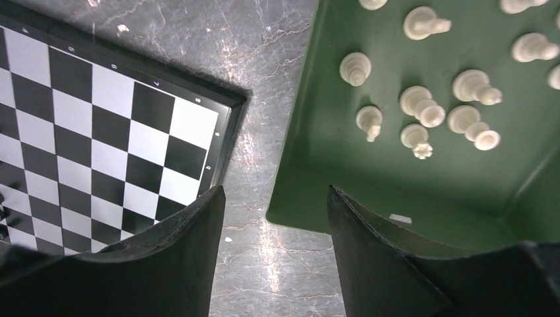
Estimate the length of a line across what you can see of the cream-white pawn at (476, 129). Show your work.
Real size ≈ 3.7 cm
Endpoints: (451, 111), (498, 144)
Size in pixels = √((498 − 451)² + (144 − 111)²) = 57 px
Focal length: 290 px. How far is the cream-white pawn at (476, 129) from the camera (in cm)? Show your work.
Depth = focal length × real size / size in pixels = 290 × 3.7 / 57 = 18.8 cm
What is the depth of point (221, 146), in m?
0.216
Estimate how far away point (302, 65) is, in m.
0.194
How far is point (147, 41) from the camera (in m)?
0.203
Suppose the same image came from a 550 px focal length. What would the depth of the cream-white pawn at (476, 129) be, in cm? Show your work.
Depth = focal length × real size / size in pixels = 550 × 3.7 / 57 = 35.7 cm
